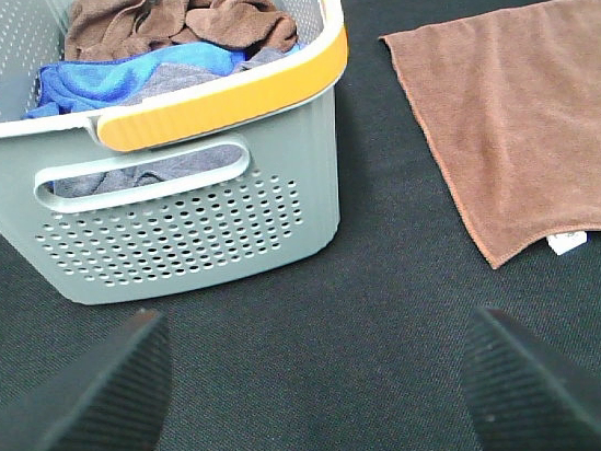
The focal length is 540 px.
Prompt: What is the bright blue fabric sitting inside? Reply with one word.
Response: Basket

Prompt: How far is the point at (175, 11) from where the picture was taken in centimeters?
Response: 50.9 cm

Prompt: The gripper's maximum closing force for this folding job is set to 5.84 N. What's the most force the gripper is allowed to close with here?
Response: The gripper may close with at most 5.84 N.

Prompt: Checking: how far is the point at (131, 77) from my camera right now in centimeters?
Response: 47.5 cm

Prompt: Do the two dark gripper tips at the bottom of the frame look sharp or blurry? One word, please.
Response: Blurry

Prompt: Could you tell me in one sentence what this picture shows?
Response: A pale grey-green plastic basket with a yellow-orange handle holds brown, blue and grey cloths, while a brown cloth lies flat to its right on a dark fabric surface, with two blurry dark gripper tips in the foreground.

